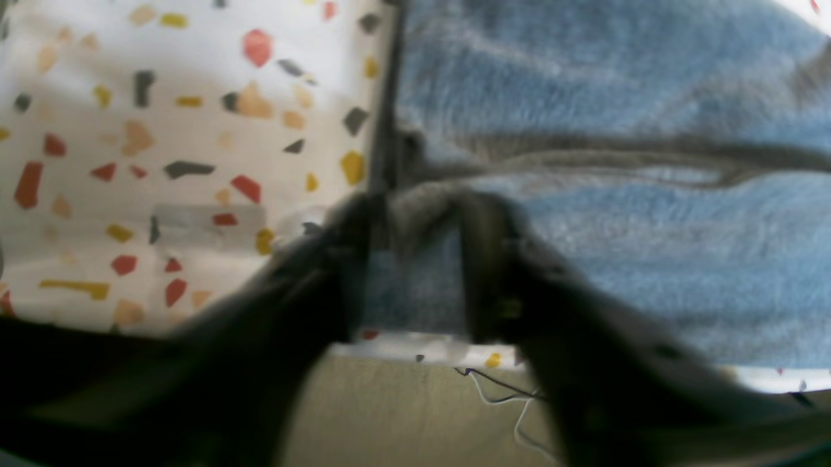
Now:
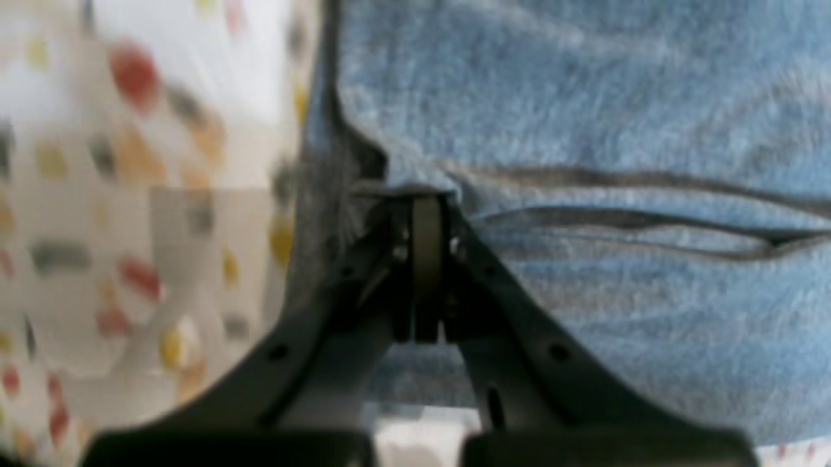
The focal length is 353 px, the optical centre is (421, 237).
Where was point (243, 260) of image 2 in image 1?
[318, 179]
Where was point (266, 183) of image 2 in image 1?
[344, 127]
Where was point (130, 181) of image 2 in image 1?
[246, 120]
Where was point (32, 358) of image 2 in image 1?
[162, 248]
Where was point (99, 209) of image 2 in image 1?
[222, 139]
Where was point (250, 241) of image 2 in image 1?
[324, 165]
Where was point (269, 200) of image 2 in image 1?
[340, 136]
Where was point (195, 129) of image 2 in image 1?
[293, 85]
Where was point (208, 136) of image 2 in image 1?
[301, 90]
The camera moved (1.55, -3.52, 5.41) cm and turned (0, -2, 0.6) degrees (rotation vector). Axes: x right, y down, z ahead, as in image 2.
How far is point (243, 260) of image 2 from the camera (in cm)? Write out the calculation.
Same point in image 1: (318, 179)
Lens distortion: small
Corrected for the turn = (318, 179) rotated by (0, 2, -0.6) degrees = (331, 181)
Shift in x = 331 - 243 = 88 px
Pixels from centre = 331 - 421 = -90 px
Depth = (focal length × move right - pixels from centre × move ahead) / shift = (353 × 1.55 - (-90) × 5.41) / 88 = (547.15 - (-486.9)) / 88 = 1034.05 / 88 = 11.8 cm
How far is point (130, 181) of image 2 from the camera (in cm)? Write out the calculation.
Same point in image 1: (246, 120)
Lens distortion: small
Corrected for the turn = (246, 120) rotated by (0, 2, -0.6) degrees = (260, 124)
Shift in x = 260 - 130 = 130 px
Pixels from centre = 260 - 421 = -161 px
Depth = (focal length × move right - pixels from centre × move ahead) / shift = (353 × 1.55 - (-161) × 5.41) / 130 = (547.15 - (-871.01)) / 130 = 1418.16 / 130 = 10.9 cm
